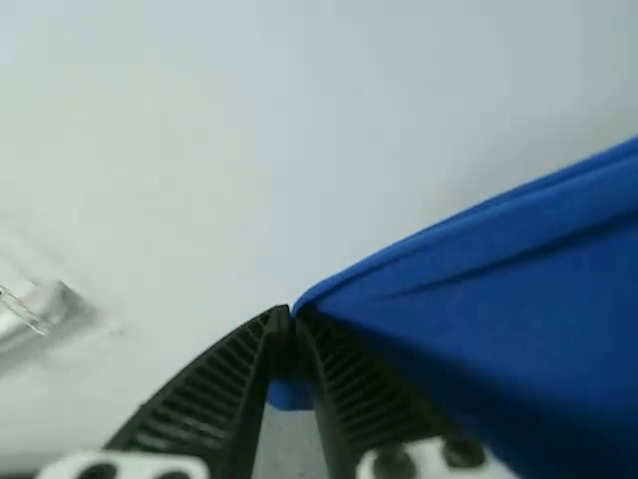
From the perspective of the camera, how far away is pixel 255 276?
1.658 feet

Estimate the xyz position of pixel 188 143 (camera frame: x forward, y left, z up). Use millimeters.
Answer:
(416, 119, 90)

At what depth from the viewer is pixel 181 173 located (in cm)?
43.0

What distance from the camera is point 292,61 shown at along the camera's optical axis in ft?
1.271

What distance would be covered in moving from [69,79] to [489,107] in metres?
0.371

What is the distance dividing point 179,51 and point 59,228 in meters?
0.214

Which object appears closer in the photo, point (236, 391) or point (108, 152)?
point (236, 391)

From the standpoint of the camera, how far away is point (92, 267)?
475 millimetres

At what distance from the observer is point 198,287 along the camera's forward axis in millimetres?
505

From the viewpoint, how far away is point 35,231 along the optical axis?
0.445 metres

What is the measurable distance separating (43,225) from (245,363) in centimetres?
42.4

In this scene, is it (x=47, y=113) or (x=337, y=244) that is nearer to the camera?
(x=47, y=113)

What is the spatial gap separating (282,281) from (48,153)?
260 mm

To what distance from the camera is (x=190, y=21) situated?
14.36 inches

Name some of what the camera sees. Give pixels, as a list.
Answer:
- blue shirt [498, 299]

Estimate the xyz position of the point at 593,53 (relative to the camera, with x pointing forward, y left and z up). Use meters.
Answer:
(0.402, -0.246, 0.167)

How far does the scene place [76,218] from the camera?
0.443 metres
